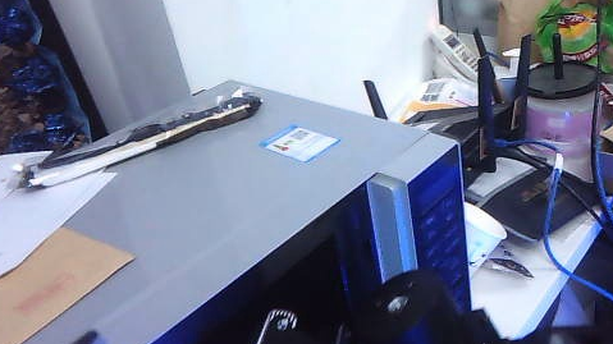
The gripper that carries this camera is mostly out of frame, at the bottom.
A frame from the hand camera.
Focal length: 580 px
my fingertips and the brown envelope located at x=10, y=307: how far apart, in cm? Round it. 37
